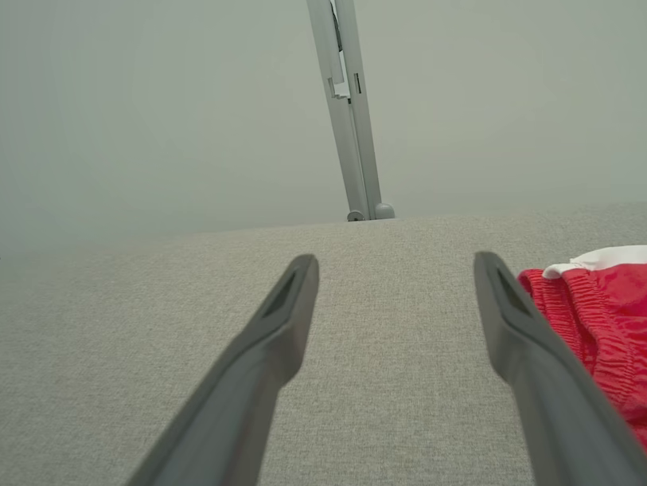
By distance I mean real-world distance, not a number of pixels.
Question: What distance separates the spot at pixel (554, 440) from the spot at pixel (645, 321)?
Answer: ~7.6 inches

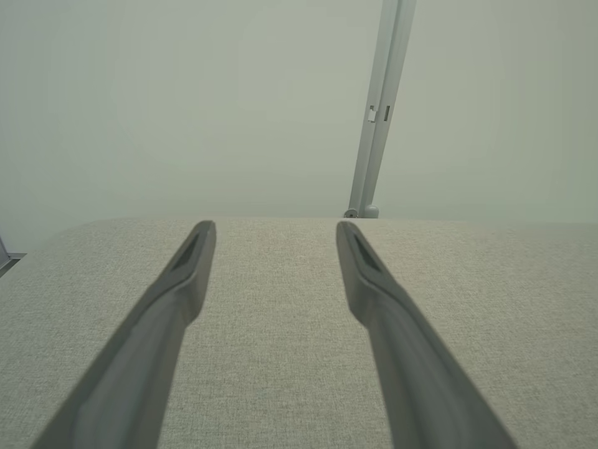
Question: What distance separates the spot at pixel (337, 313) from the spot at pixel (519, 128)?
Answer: ~29.6 inches

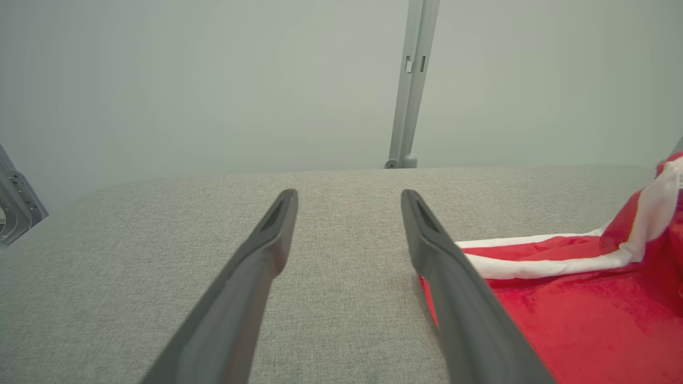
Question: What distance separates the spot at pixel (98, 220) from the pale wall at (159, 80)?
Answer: ~15.6 inches

